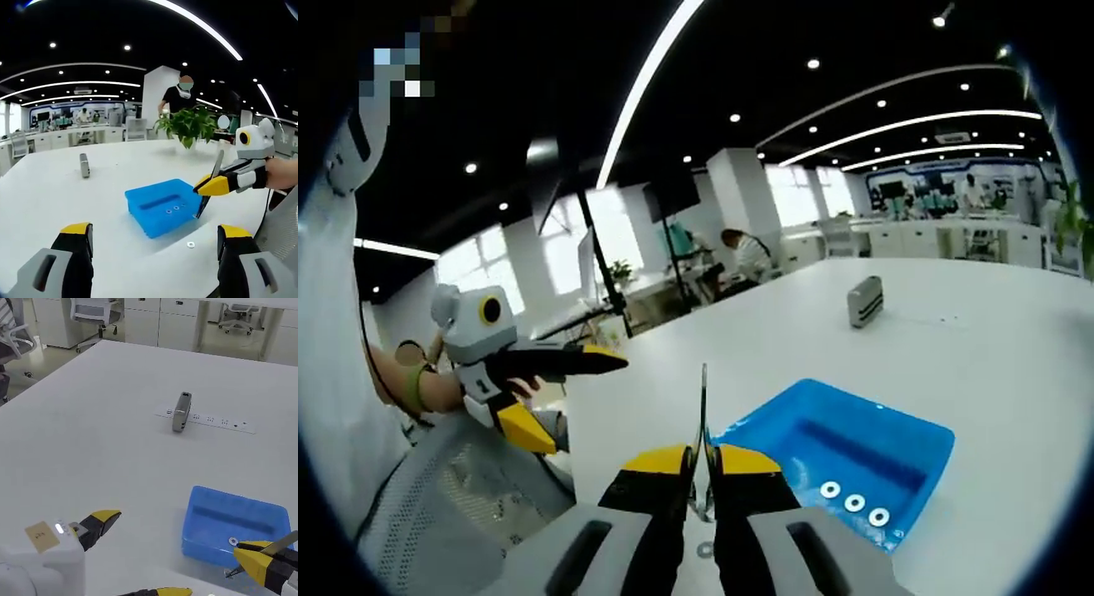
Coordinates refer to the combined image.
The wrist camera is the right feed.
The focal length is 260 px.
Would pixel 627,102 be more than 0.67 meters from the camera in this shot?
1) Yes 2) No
1
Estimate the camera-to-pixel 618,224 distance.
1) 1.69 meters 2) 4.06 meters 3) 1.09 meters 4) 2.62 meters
2
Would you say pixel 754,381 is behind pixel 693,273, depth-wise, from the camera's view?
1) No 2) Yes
1
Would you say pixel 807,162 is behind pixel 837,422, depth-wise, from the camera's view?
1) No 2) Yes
2
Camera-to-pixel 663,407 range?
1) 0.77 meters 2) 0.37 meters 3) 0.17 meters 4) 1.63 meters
2
